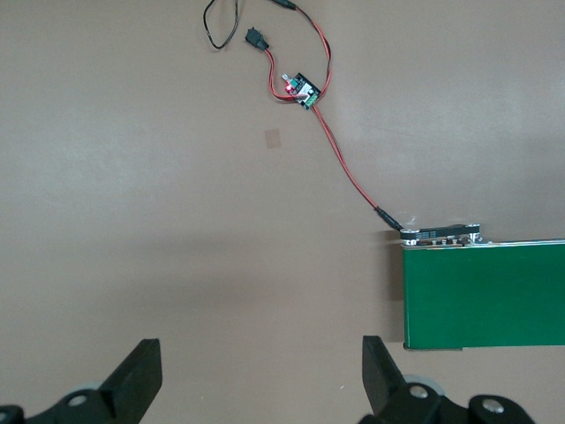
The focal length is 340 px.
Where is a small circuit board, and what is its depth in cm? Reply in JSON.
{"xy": [298, 87], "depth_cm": 53.4}
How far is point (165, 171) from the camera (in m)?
0.572
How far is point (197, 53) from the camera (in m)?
0.547
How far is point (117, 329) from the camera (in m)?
0.608
